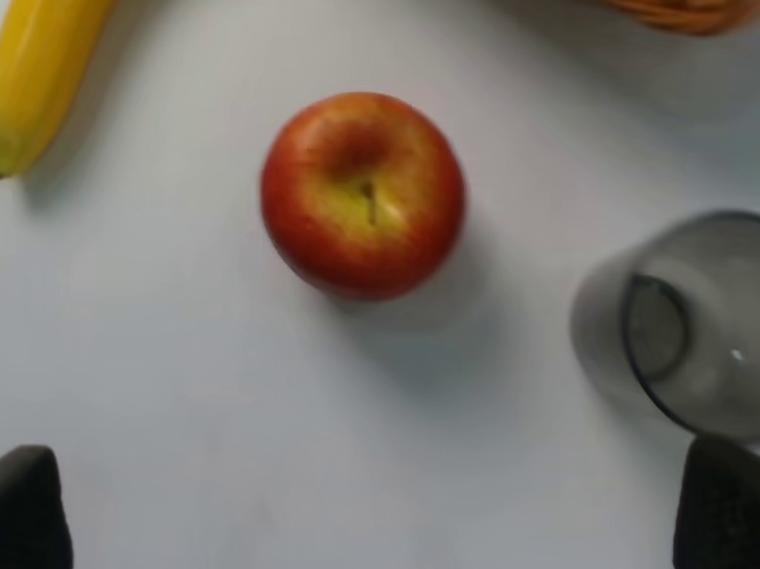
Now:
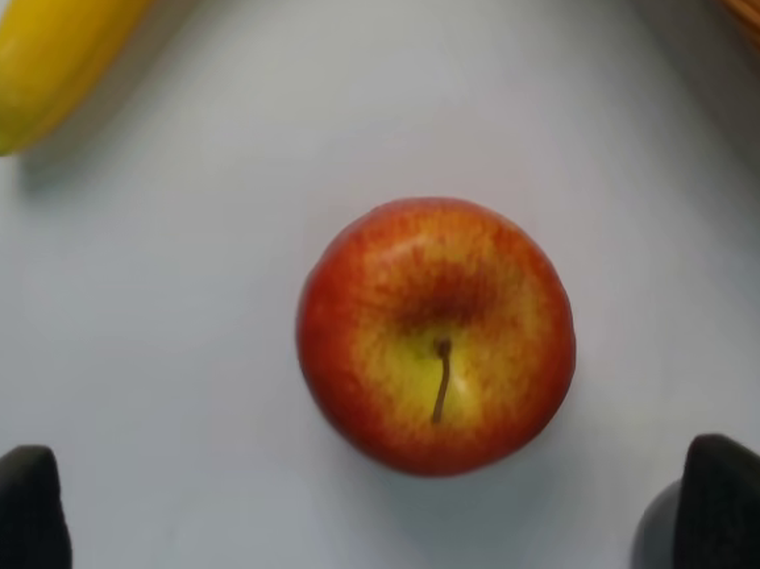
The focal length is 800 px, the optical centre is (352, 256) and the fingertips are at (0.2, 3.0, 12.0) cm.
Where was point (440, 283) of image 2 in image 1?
[348, 136]
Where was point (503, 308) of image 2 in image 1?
[398, 143]
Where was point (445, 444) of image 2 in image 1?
[389, 250]
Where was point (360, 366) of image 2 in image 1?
[311, 209]
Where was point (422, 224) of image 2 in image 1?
[326, 105]
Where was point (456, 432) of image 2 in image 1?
[393, 240]
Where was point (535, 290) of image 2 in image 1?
[416, 126]
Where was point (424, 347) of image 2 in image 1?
[354, 190]
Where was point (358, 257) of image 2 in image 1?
[288, 138]
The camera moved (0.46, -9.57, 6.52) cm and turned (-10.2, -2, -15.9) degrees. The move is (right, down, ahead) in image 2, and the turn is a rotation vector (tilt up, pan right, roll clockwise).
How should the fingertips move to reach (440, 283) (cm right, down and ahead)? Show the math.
In image 1: (348, 136)
Lens distortion: small
Without the rotation = (348, 136) rotated by (10.2, 2, 15.9) degrees = (431, -6)
Disparity in y = -6 - 283 = -289 px
Pixels from centre = -6 - 256 = -262 px
Depth = (focal length * move down - pixels from centre * move ahead) / disparity = (800 * (-9.57) - (-262) * 6.52) / (-289) = (-7656 - (-1708.24)) / (-289) = -5947.76 / (-289) = 20.6 cm
Right of the camera = (x - centre x) * depth / focal length = (440 - 352) * 20.6 / 800 = 2.3 cm
Down from the camera = (y - centre y) * depth / focal length = (283 - 256) * 20.6 / 800 = 0.7 cm
From the fingertips = (right, down, depth) - fingertips = (2.3, 0.7, 20.6) - (0.2, 3.0, 12.0) = (2.1, -2.3, 8.6) cm
Between the fingers? no
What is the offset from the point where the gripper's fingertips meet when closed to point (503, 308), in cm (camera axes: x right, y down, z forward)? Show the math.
In image 1: (398, 143)
Lens distortion: small
Without the rotation = (398, 143) rotated by (10.2, 2, 15.9) degrees = (479, 16)
Disparity in y = 16 - 308 = -292 px
Pixels from centre = 16 - 256 = -240 px
Depth = (focal length * move down - pixels from centre * move ahead) / disparity = (800 * (-9.57) - (-240) * 6.52) / (-292) = (-7656 - (-1564.8)) / (-292) = -6091.2 / (-292) = 20.9 cm
Right of the camera = (x - centre x) * depth / focal length = (503 - 352) * 20.9 / 800 = 3.9 cm
Down from the camera = (y - centre y) * depth / focal length = (308 - 256) * 20.9 / 800 = 1.4 cm
From the fingertips = (right, down, depth) - fingertips = (3.9, 1.4, 20.9) - (0.2, 3.0, 12.0) = (3.7, -1.6, 8.9) cm
Between the fingers? no
